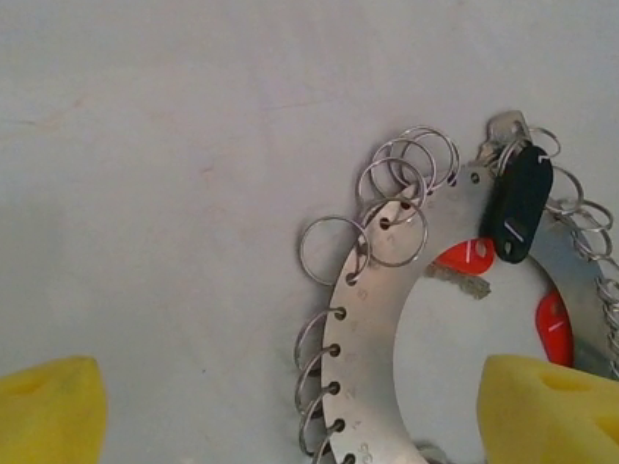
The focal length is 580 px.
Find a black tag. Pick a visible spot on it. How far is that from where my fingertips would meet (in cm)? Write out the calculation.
Where the fingertips would meet: pixel (291, 384), depth: about 9.4 cm
Black tag: pixel (524, 185), depth: about 21.7 cm
Forward = object depth - fingertip depth = 21.7 - 9.4 = 12.3 cm
Right of the fingertips: about 9.0 cm
Down from the fingertips: about -2.9 cm
Distance = sqrt(forward^2 + right^2 + down^2) = sqrt(12.3^2 + 9.0^2 + (-2.9)^2) = 15.5 cm
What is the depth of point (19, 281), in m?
0.150
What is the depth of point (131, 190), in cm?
16.5
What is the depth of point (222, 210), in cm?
17.6
